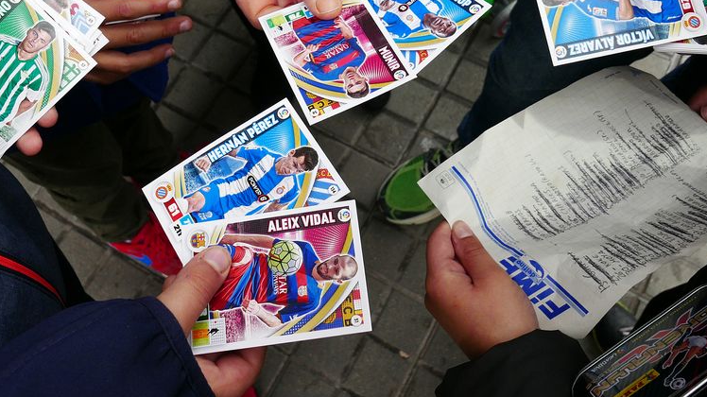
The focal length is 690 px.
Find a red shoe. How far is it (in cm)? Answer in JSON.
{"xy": [151, 248], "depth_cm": 92.5}
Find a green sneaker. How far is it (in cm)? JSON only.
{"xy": [409, 191], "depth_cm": 96.6}
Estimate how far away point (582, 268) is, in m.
0.591
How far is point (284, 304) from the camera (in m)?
0.635
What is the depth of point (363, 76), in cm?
68.9
